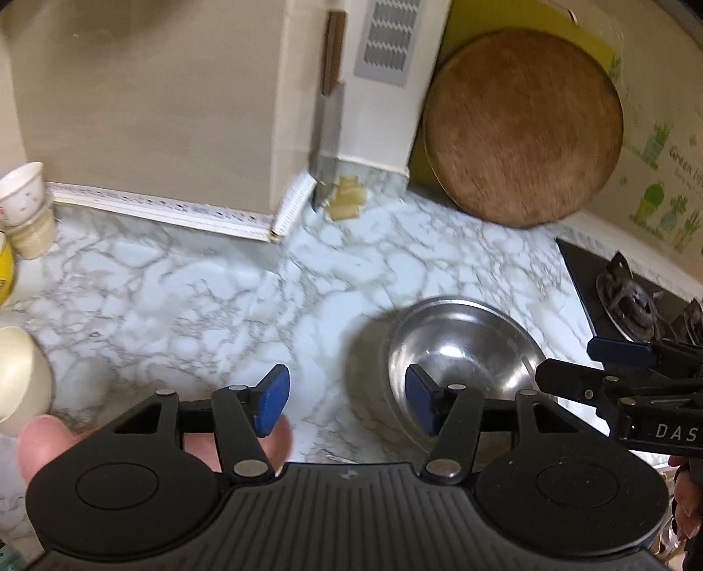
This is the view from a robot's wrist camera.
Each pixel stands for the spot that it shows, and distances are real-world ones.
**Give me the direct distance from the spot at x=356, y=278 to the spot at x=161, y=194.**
~26.9 centimetres

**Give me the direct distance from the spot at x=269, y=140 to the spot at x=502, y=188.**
~42.0 centimetres

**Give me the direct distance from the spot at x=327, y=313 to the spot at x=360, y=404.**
~11.2 centimetres

